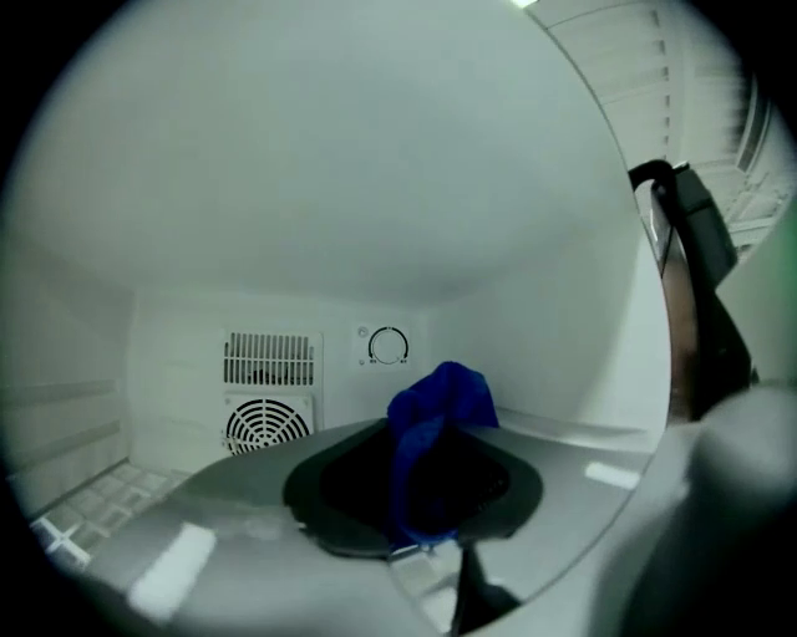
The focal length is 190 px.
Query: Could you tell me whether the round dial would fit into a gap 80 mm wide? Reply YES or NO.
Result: YES
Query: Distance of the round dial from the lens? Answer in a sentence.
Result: The camera is separated from the round dial by 202 mm.
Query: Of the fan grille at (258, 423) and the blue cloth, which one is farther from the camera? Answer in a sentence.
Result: As for the blue cloth and the fan grille at (258, 423), the farther away is the fan grille.
